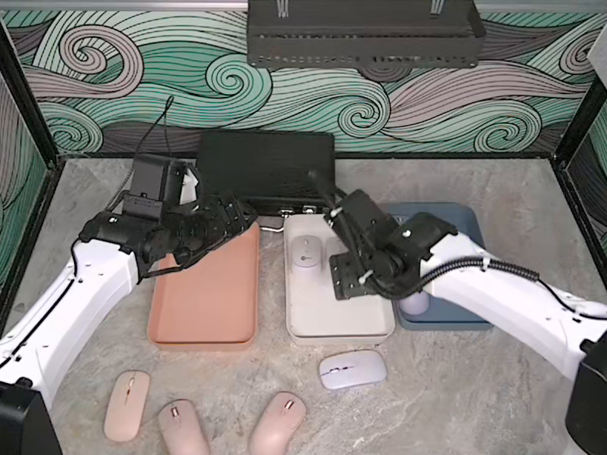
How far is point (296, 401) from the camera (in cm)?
86.0
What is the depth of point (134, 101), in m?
1.160
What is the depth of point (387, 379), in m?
0.897
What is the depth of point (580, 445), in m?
0.503
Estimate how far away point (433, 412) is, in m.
0.870
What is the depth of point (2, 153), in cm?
108.4
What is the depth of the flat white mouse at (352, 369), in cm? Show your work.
Opposite edges: (319, 369), (386, 369)
True size ≈ 11.5 cm
Apparent size = 386 − 319 = 67 px
Focal length ≈ 540 px
Depth = focal length × true size / apparent size = 540 × 11.5 / 67 = 92.7 cm
